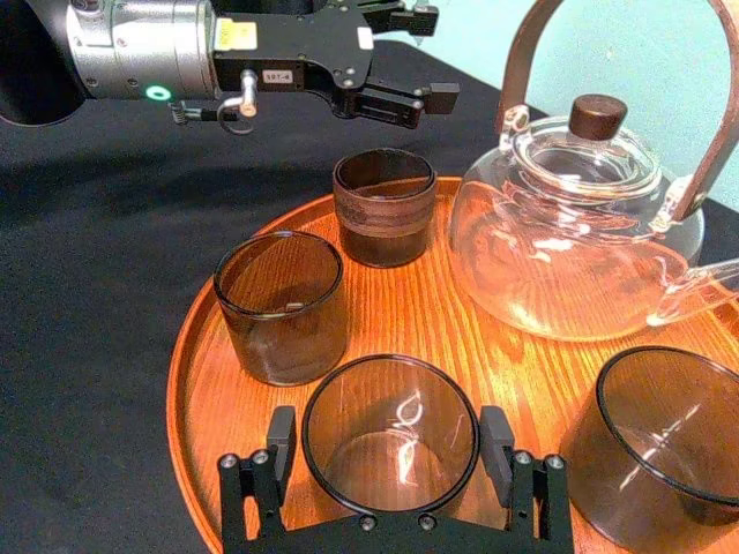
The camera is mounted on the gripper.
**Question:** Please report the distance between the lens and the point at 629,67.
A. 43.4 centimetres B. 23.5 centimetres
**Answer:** A

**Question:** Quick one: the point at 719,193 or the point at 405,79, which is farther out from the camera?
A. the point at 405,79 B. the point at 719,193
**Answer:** A

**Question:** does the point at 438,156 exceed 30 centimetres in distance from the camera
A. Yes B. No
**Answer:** A

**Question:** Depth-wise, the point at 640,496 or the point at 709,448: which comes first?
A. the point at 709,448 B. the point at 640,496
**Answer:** B

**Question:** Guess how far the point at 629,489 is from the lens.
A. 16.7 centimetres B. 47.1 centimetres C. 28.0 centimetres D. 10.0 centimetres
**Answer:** A

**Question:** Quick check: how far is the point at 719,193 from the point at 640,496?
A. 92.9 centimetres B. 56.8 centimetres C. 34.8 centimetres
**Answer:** C

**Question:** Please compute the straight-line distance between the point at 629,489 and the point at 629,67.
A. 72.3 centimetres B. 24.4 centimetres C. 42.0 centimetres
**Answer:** C

